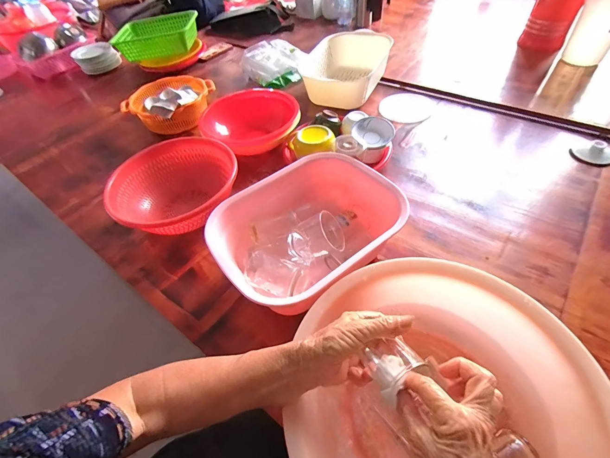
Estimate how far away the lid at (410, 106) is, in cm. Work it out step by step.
Edge pixels: (378, 108), (435, 108)
True span ≈ 16.6 cm
Apparent span = 435 - 378 = 57 px
Focal length ≈ 300 px
Distance from the camera = focal length · true span / apparent span = 300 · 16.6 / 57 = 87.4 cm
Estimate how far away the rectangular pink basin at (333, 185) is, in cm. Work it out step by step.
Edge pixels: (233, 285), (379, 173)
True span ≈ 32.2 cm
Apparent span = √((379 - 233)² + (285 - 173)²) = 184 px
Distance from the camera = focal length · true span / apparent span = 300 · 32.2 / 184 = 52.5 cm
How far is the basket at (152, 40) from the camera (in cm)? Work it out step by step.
Edge pixels: (109, 43), (196, 28)
True span ≈ 34.7 cm
Apparent span = √((196 - 109)² + (43 - 28)²) = 88 px
Distance from the camera = focal length · true span / apparent span = 300 · 34.7 / 88 = 118.3 cm
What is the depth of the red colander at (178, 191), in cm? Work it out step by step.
Edge pixels: (105, 185), (232, 185)
True span ≈ 27.4 cm
Apparent span = 232 - 105 = 127 px
Distance from the camera = focal length · true span / apparent span = 300 · 27.4 / 127 = 64.7 cm
